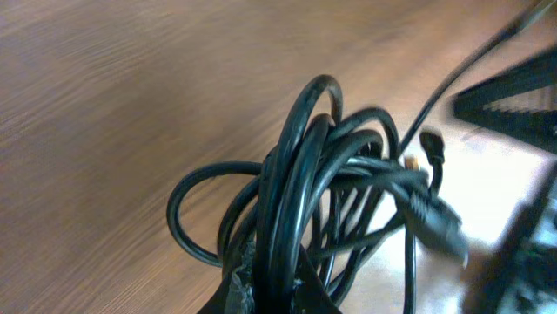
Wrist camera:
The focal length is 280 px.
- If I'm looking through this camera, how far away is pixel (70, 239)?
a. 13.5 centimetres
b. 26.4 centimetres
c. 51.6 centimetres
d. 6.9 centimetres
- b
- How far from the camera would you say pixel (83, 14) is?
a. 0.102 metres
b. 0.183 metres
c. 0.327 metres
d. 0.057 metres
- c
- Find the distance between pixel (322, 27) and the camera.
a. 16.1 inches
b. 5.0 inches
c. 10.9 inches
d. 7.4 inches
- a
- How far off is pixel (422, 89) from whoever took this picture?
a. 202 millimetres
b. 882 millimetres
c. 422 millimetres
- c
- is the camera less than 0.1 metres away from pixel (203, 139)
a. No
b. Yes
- a
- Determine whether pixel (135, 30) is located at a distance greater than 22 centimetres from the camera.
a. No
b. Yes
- b
